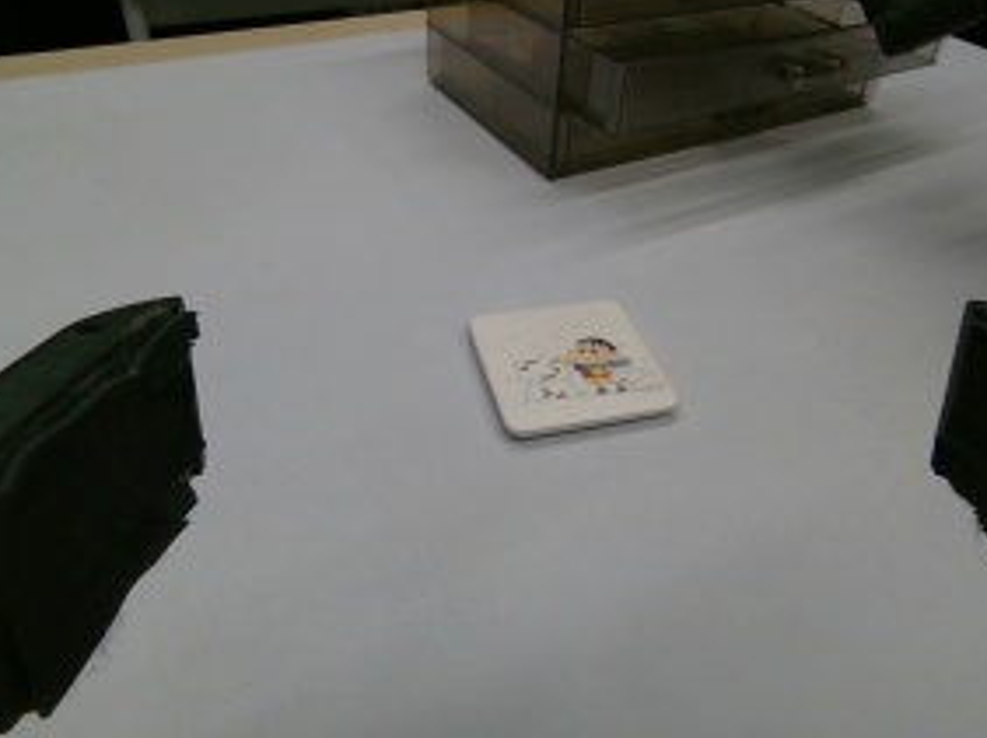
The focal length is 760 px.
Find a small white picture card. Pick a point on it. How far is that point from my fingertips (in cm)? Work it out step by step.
Where the fingertips would meet: at (583, 369), depth ≈ 11.4 cm
Small white picture card: at (572, 369), depth ≈ 25.2 cm
Forward = object depth - fingertip depth = 25.2 - 11.4 = 13.8 cm
Right of the fingertips ≈ 0.8 cm
Down from the fingertips ≈ 0.9 cm
Distance = √(forward² + right² + down²) = √(13.8² + 0.8² + 0.9²) = 13.9 cm
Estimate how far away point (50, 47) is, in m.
1.384
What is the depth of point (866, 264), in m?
0.323
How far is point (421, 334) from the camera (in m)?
0.269
